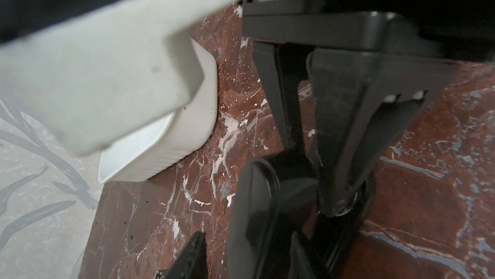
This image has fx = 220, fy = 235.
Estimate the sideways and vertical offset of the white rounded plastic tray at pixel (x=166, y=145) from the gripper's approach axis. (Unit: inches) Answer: left by 3.5 inches, down by 2.1 inches
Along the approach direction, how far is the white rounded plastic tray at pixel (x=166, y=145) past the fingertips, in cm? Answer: approximately 15.1 centimetres
